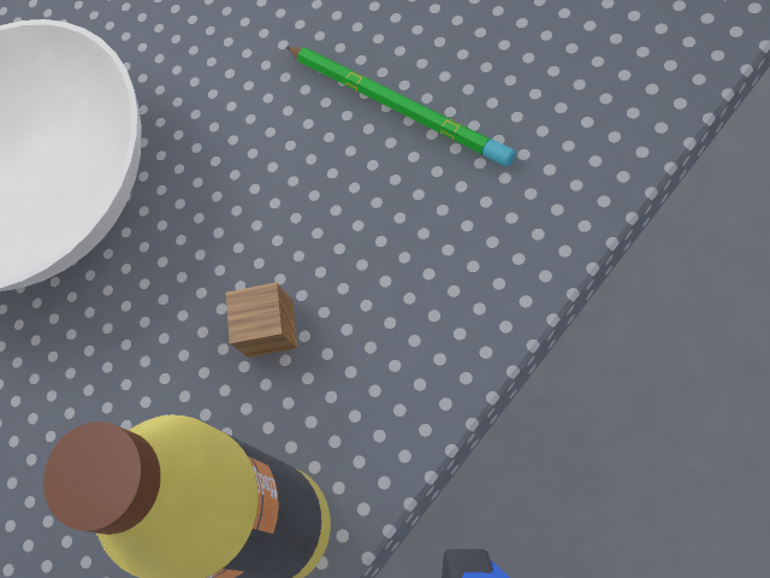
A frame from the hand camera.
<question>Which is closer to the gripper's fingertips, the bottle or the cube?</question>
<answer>bottle</answer>
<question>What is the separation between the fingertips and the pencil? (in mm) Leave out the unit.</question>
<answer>330</answer>
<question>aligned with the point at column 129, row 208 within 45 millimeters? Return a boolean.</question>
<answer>false</answer>
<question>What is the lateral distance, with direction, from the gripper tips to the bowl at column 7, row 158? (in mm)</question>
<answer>left: 148</answer>
